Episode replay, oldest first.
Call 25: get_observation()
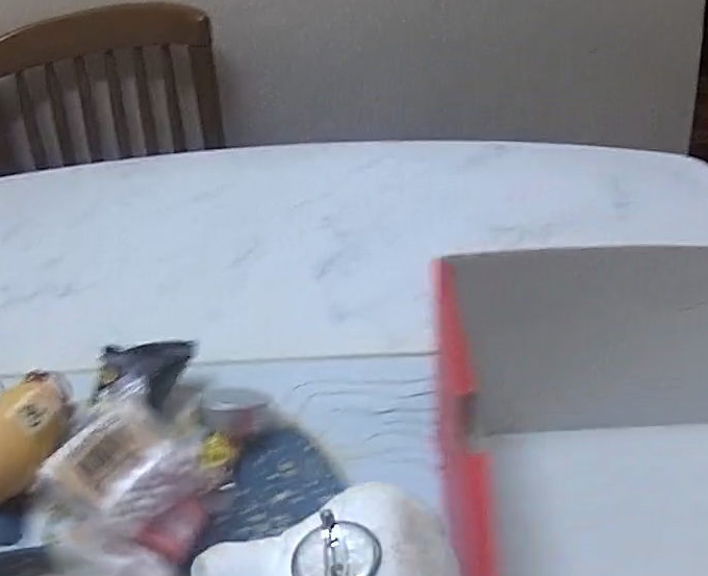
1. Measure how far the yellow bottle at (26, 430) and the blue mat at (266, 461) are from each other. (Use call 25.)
12.7 cm.
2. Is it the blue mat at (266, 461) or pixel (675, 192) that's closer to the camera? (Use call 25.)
The blue mat at (266, 461).
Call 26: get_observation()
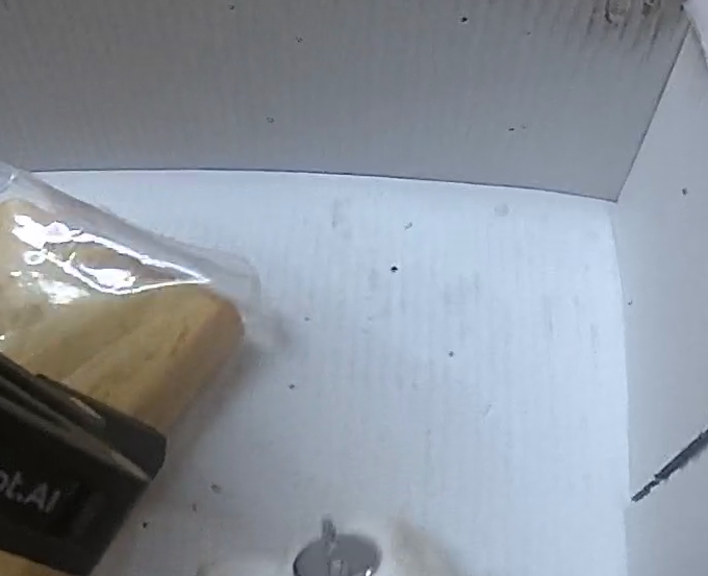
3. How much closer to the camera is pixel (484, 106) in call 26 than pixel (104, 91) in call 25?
110.7 cm.
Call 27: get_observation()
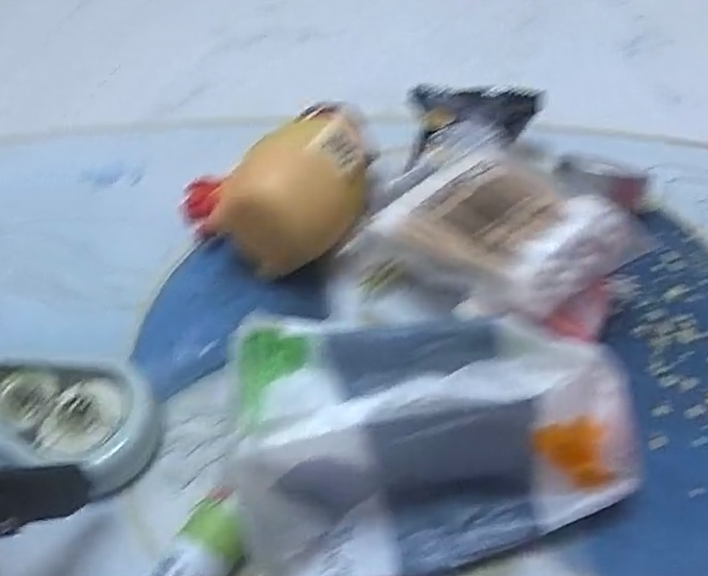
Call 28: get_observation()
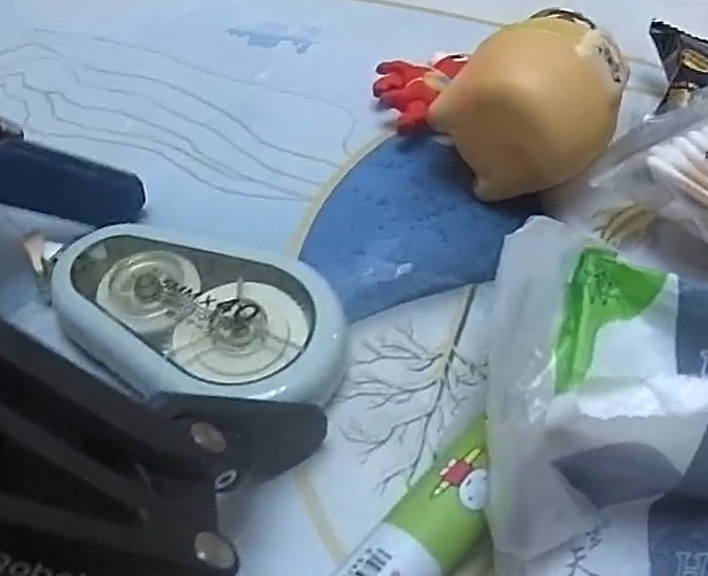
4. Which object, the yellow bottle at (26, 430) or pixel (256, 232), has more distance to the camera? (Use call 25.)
Pixel (256, 232).
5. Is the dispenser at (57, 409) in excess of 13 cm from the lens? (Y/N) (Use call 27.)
Y.
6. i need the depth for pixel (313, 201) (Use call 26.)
24.3 cm.
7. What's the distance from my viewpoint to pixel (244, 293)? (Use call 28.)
19.8 cm.
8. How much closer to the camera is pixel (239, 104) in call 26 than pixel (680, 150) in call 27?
13.3 cm.
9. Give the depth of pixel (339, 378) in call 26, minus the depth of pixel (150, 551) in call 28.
10.8 cm.
